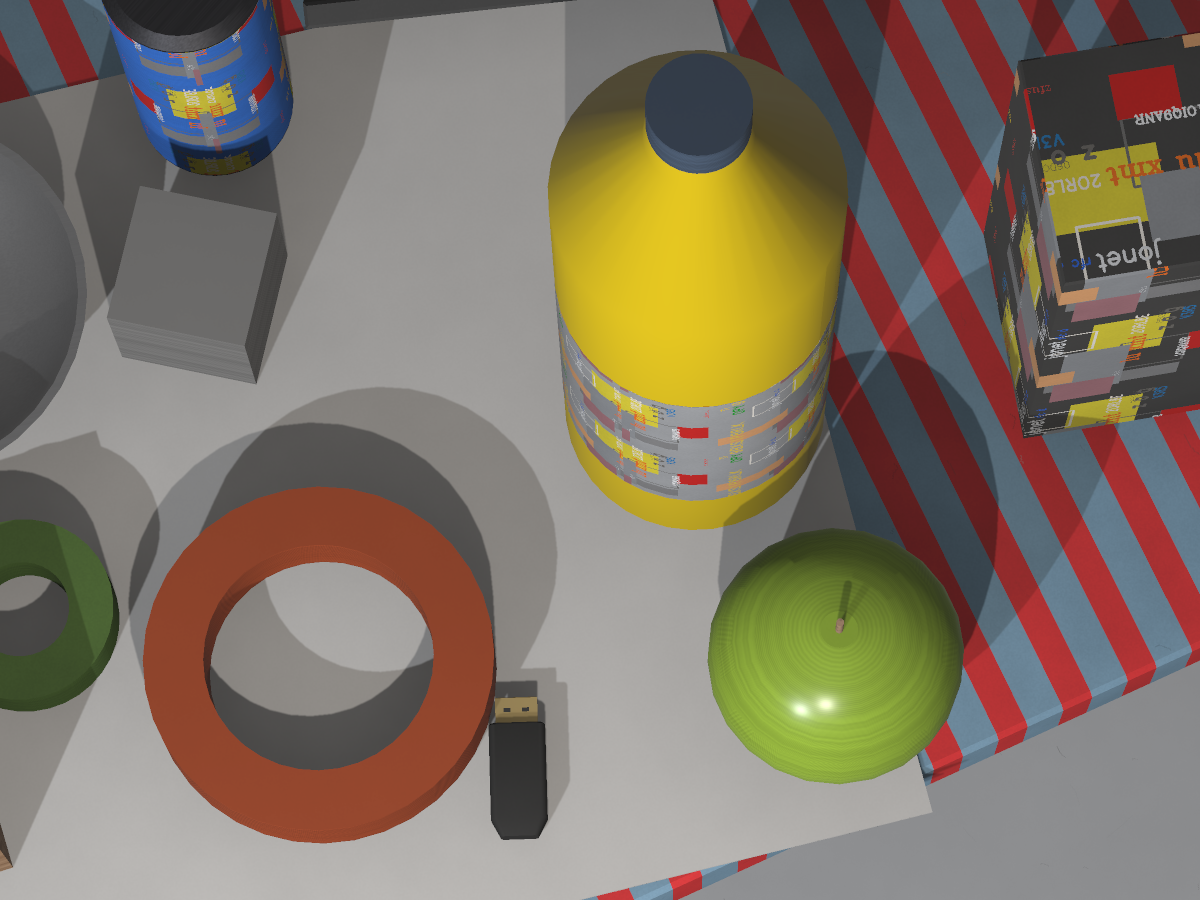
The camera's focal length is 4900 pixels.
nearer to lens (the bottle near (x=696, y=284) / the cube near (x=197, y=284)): the bottle
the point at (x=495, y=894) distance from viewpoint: 162 cm
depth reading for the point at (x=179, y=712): 161 cm
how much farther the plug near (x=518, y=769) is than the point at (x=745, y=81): 26 cm
